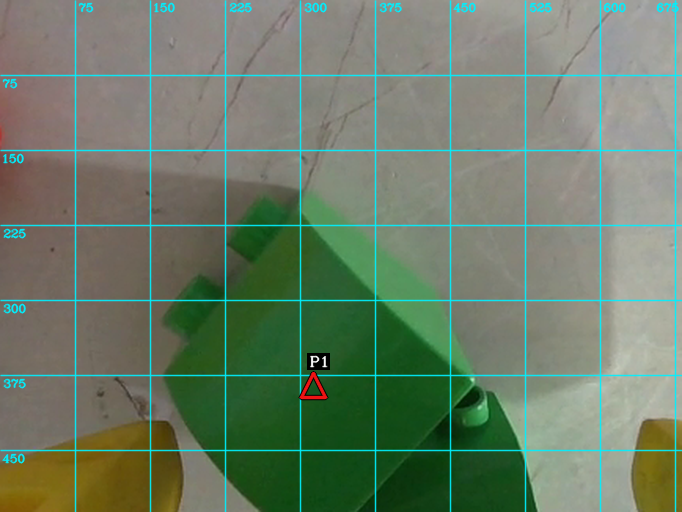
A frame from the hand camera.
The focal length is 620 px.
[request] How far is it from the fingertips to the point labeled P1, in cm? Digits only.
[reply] 2.6
